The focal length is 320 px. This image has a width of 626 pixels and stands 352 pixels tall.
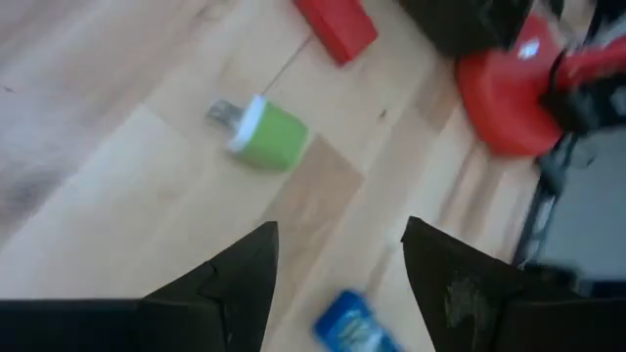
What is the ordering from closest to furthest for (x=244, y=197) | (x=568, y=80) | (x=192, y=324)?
(x=192, y=324) < (x=244, y=197) < (x=568, y=80)

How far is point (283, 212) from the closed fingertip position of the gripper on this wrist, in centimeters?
9.2

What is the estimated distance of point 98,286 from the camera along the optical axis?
5.77 inches

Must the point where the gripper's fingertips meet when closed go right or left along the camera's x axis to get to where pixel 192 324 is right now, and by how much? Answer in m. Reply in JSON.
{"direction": "left", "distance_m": 0.028}

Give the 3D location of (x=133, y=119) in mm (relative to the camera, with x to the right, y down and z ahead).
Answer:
(-91, -30, 158)

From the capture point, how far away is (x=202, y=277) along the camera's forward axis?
0.216 ft

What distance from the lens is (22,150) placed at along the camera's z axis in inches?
5.36

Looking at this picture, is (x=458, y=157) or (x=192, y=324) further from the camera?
(x=458, y=157)

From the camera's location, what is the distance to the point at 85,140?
14.8cm

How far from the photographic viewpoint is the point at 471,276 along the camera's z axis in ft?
0.22

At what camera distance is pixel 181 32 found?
17.2 cm

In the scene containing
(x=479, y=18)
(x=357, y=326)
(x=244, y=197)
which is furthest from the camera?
(x=479, y=18)

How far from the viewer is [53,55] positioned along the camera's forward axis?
5.65 inches

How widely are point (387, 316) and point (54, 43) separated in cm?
25.5

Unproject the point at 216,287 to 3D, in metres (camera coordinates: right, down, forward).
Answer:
(-0.019, 0.021, 0.061)

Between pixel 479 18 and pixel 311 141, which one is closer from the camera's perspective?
pixel 311 141

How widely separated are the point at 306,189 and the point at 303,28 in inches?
4.25

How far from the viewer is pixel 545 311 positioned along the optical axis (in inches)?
1.91

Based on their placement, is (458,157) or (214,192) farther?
(458,157)

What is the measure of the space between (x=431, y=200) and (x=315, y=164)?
0.12 metres

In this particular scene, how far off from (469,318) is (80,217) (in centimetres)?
16.2

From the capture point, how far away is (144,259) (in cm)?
15.7

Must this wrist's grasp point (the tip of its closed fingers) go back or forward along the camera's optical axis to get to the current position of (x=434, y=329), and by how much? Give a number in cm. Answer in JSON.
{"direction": "back", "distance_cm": 2.6}

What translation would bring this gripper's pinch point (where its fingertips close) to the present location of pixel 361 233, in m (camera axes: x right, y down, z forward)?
(0.023, 0.019, 0.116)

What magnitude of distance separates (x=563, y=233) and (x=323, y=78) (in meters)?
0.34

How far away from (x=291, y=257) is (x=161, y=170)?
0.297 feet

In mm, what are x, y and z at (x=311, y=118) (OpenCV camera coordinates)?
(-2, -40, 211)
